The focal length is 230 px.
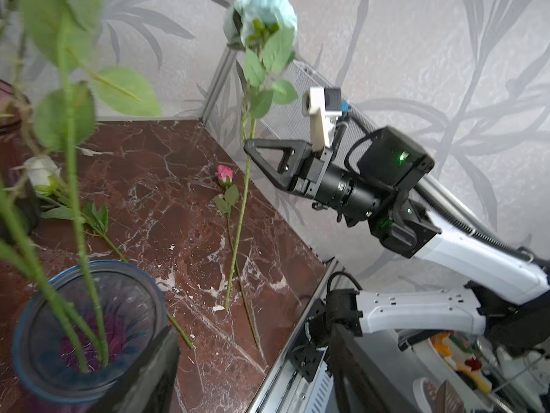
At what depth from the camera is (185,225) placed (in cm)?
54.9

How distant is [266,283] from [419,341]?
1.672ft

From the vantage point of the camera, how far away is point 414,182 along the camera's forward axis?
32.2cm

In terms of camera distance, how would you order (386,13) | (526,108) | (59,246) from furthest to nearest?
1. (386,13)
2. (526,108)
3. (59,246)

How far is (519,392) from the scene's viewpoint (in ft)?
2.355

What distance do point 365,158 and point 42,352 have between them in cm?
37.3

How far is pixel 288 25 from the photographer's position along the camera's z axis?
0.283 meters

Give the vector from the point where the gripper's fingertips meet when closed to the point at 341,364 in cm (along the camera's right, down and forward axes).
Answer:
(3.3, 0.1, -1.0)

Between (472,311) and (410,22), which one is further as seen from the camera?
(410,22)

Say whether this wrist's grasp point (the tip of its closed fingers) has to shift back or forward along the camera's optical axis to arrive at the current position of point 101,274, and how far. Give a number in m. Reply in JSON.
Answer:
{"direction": "forward", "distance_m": 0.105}

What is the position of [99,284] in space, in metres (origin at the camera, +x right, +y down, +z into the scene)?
(-0.161, 0.067, 0.197)

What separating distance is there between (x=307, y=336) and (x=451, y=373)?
0.489 m

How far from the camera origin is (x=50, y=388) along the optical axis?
0.460ft

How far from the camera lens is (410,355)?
29.78 inches

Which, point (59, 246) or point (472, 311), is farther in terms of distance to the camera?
point (472, 311)

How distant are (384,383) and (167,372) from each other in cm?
7.0

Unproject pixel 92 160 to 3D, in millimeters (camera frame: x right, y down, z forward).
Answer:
(-424, -99, 499)

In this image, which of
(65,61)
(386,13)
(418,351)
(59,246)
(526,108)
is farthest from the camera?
(418,351)

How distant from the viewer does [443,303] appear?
43.7 centimetres

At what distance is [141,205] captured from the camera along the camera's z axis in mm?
506

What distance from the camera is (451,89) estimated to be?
1.950 feet

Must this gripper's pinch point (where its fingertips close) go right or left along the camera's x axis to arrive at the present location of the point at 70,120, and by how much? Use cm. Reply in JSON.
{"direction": "left", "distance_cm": 12.9}

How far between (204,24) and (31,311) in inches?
30.60

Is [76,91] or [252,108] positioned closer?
[76,91]

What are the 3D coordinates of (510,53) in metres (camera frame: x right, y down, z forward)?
(0.494, -0.304, 0.539)

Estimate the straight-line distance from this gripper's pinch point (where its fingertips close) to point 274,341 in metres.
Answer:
0.473

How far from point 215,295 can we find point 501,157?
71.9 centimetres
